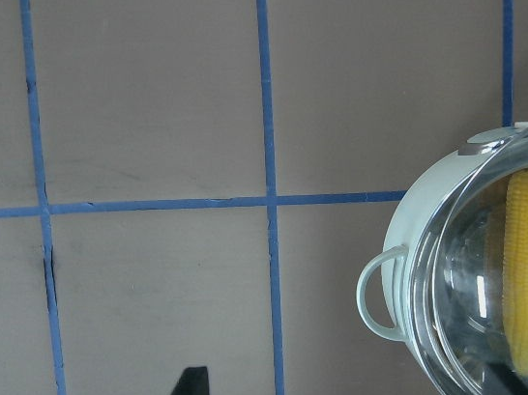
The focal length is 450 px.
In this image, the pot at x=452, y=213 sits on the gripper's right.
In the gripper's forward direction, the gap from the tips to the pot measures seventeen centimetres.
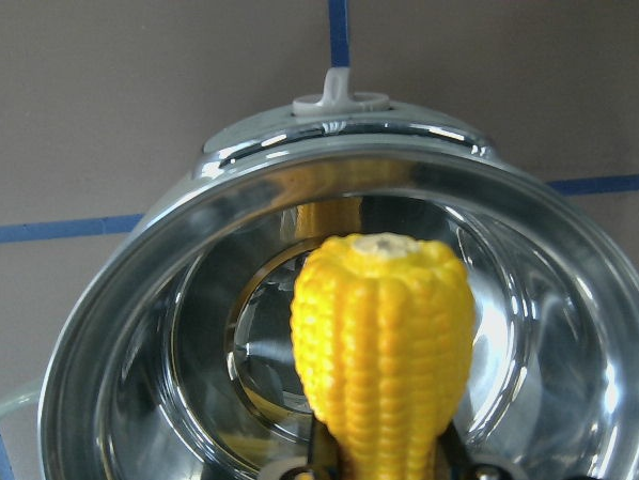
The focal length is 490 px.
In this image, the pot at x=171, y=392 sits on the gripper's left.
In the gripper's forward direction, the gap from the tips to the pot measures eight centimetres.
